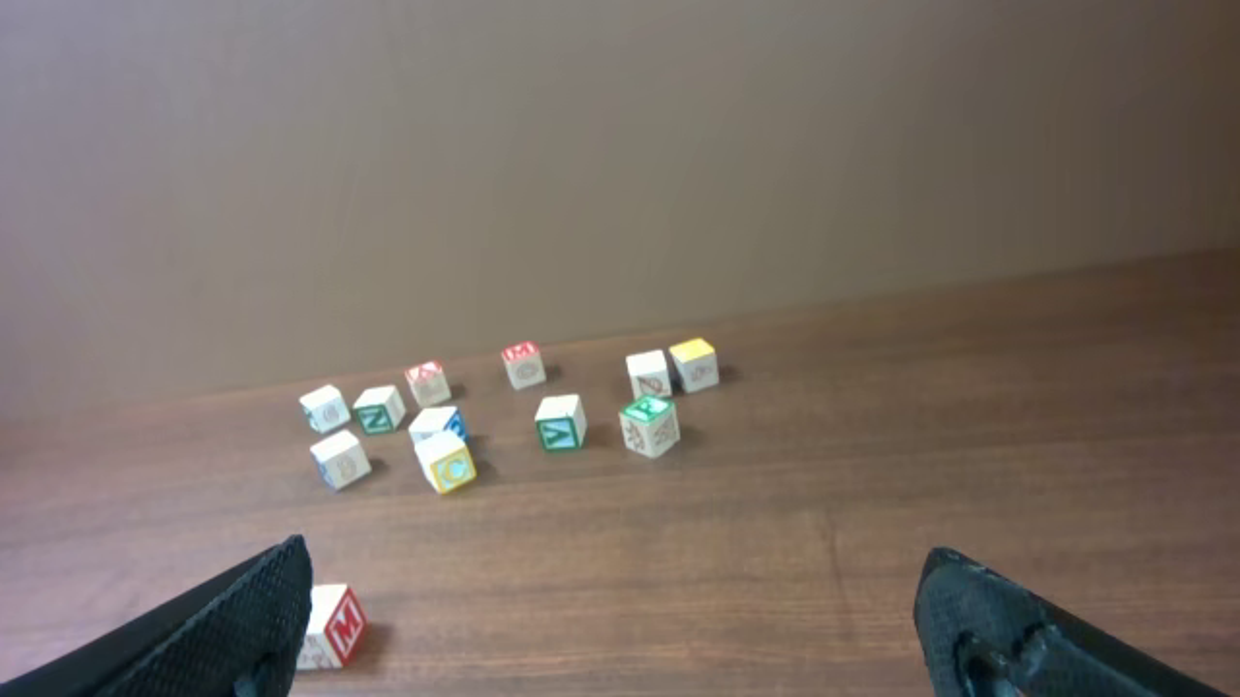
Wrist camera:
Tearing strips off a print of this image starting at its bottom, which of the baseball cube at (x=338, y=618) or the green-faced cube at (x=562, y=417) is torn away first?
The baseball cube.

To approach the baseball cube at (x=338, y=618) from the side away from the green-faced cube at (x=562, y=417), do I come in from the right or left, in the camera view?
Left.

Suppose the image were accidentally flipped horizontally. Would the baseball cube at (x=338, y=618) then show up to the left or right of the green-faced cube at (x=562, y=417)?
Right.

